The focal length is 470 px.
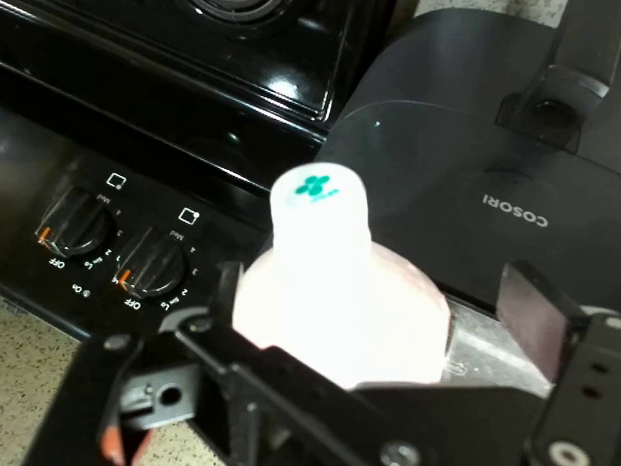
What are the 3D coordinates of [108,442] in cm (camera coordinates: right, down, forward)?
(-3.4, 3.5, 7.9)

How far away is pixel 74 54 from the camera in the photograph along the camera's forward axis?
20.79 inches

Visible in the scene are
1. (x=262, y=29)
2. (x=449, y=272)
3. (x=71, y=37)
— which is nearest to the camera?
(x=449, y=272)

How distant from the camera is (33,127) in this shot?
1.368ft

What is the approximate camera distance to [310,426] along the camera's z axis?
0.077 m

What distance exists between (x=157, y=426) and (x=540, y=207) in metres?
0.243

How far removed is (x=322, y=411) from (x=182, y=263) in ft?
0.973

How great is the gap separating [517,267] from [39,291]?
0.336m

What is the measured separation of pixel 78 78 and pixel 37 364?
309mm

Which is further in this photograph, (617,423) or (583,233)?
(583,233)

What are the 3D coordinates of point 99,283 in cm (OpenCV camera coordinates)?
(-16.2, 3.9, 35.5)

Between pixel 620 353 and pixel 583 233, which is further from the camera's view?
pixel 583 233

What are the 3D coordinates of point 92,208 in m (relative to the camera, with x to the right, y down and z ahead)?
(-0.171, -0.020, 0.364)

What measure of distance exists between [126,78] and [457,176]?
40.0cm

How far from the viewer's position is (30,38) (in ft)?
1.774

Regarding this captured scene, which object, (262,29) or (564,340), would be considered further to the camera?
(262,29)

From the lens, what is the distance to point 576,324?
12.8 centimetres

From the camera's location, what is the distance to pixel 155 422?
4.42 inches

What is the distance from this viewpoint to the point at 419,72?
0.334 metres

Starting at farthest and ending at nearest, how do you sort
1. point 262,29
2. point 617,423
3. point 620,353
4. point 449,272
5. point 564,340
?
point 262,29
point 449,272
point 564,340
point 620,353
point 617,423

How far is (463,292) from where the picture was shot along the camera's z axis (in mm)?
251

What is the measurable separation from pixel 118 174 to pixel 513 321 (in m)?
0.347

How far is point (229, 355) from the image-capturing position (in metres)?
0.100
